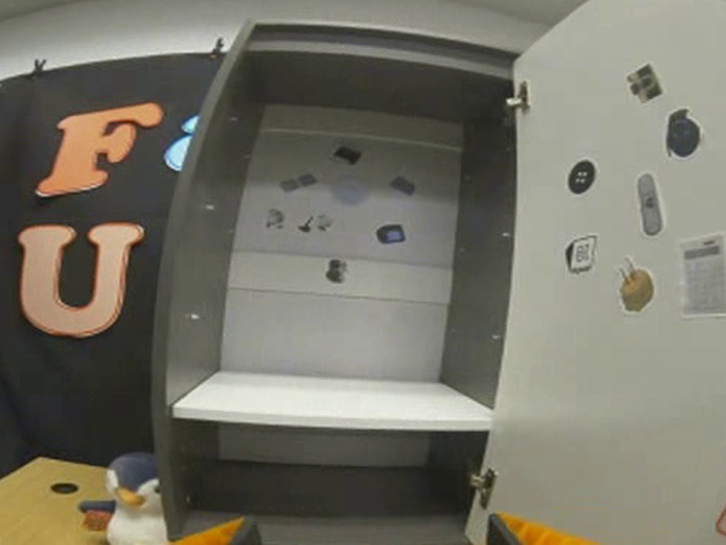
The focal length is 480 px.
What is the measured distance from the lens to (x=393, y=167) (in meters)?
0.326

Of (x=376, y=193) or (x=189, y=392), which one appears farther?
(x=376, y=193)

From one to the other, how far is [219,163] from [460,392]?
199 mm

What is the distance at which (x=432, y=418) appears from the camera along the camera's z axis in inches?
8.22

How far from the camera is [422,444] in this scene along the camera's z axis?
333 mm

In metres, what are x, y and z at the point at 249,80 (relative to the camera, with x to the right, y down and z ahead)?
(-0.061, -0.128, 0.248)

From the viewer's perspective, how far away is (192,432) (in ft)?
0.786

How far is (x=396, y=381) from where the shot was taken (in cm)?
31.0

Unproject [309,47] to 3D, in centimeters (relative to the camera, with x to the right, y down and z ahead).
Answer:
(-2.6, -13.8, 22.6)

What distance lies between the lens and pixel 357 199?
32.1 centimetres

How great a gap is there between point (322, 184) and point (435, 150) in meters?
0.085

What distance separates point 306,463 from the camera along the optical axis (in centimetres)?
32.6

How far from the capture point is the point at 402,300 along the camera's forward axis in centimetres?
31.9

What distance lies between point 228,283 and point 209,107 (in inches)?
5.73

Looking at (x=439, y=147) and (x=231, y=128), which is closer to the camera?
(x=231, y=128)

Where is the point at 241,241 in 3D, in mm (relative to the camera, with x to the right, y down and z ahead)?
(-79, -26, 311)

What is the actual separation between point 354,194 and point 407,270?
0.068m

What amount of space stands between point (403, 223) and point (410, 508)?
211 mm

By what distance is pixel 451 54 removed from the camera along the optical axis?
0.233 m

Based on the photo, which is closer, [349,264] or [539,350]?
[539,350]

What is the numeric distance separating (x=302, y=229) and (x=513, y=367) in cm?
17.5
